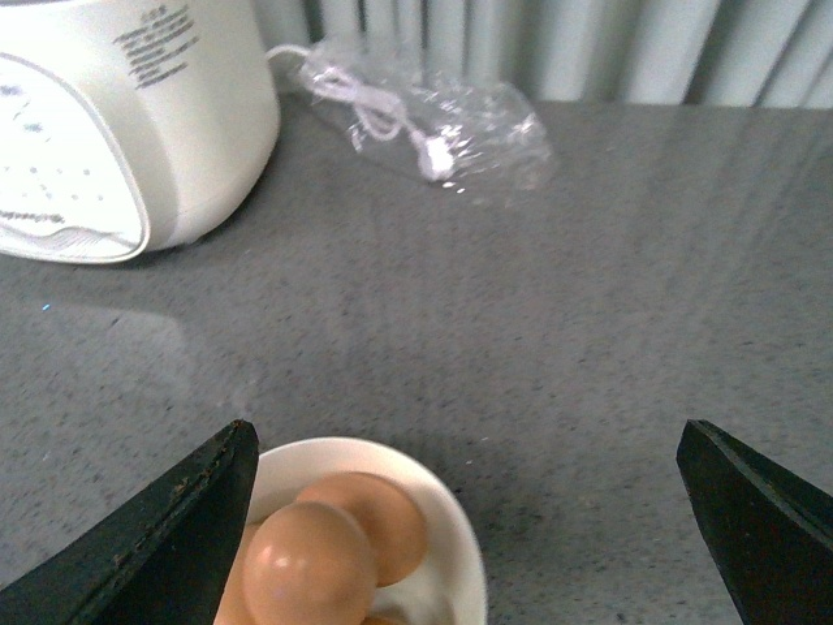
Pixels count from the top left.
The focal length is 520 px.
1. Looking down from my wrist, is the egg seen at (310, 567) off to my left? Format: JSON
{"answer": true}
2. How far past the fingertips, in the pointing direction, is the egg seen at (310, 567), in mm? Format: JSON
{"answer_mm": 22}
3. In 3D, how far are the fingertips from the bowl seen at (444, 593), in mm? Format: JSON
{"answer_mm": 130}
